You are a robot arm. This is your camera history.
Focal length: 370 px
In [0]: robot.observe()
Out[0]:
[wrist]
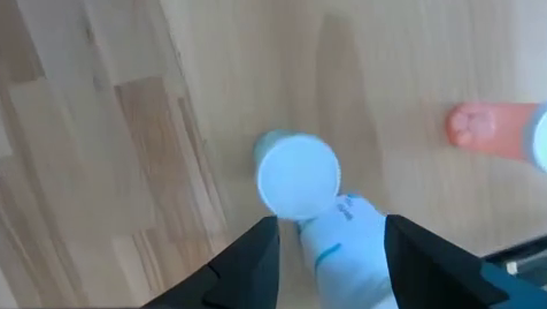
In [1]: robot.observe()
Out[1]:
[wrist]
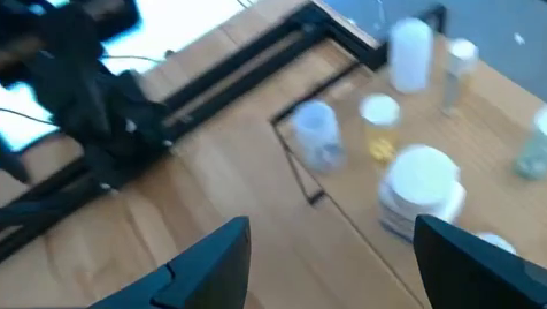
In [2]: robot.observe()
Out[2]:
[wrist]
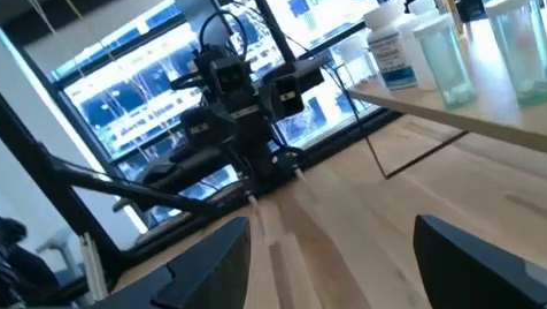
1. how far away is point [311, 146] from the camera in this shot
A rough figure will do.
The camera is 32 inches from point [311, 146].
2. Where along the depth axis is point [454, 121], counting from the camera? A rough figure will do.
10 inches from the camera.
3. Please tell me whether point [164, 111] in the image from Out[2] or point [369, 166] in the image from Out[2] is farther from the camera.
Point [164, 111] in the image from Out[2], I'd say.
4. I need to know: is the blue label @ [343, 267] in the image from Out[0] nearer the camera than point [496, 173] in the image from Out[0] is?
yes
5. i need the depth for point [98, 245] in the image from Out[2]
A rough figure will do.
Depth: 30 inches.
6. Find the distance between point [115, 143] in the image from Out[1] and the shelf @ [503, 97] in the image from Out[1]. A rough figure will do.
The distance is about 19 inches.
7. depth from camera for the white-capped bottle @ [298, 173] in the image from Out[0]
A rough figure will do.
It's roughly 5 inches from the lens.
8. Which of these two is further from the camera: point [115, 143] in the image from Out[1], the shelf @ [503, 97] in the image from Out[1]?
Looks like point [115, 143] in the image from Out[1].
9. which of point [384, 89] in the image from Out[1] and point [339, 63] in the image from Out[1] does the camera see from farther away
Point [339, 63] in the image from Out[1].
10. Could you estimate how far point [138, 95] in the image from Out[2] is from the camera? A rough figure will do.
Looks like 125 inches.
